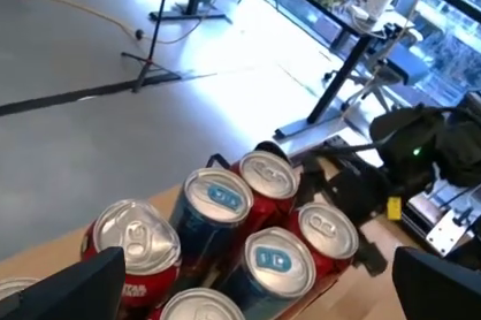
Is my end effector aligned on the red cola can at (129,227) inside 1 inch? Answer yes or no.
no
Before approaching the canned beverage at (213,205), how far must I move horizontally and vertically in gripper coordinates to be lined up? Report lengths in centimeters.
1.6 centimeters left; 3.8 centimeters down
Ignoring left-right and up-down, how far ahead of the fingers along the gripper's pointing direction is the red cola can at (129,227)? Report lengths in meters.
0.114 meters
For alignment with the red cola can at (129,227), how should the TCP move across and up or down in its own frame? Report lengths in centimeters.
6.7 centimeters left; 4.1 centimeters down
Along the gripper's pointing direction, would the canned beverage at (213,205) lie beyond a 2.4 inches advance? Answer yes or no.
yes
